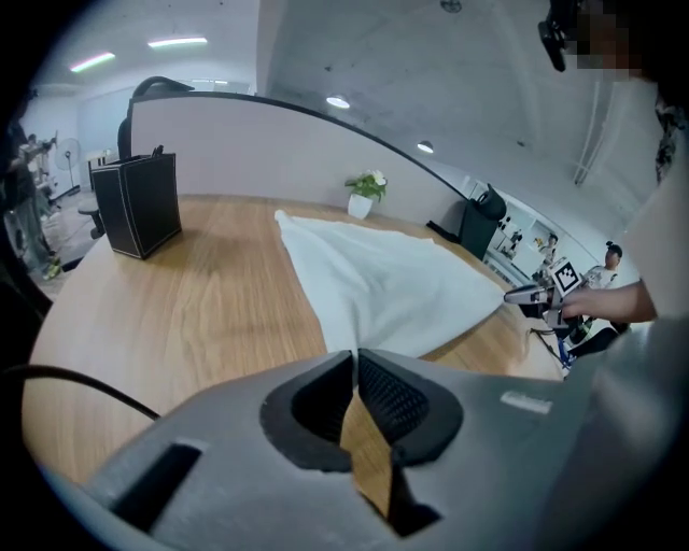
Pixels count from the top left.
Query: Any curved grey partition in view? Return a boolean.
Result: true
